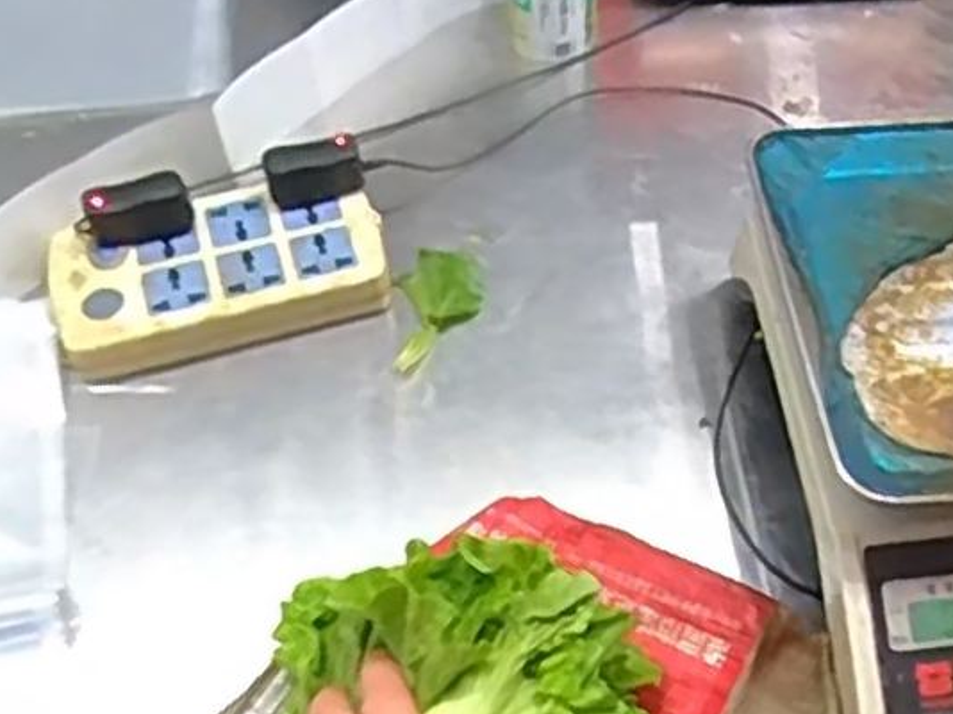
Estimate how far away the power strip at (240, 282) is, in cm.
69.1
